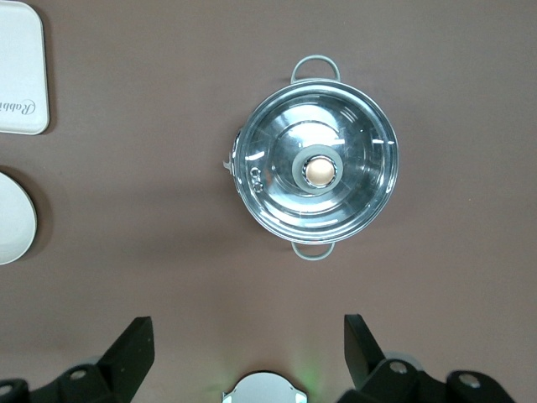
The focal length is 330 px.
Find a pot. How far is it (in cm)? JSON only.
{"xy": [312, 165], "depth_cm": 42.5}
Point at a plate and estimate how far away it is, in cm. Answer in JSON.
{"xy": [18, 211], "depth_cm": 62.6}
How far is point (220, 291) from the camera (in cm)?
67.1
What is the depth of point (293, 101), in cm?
49.1
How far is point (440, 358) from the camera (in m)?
0.70
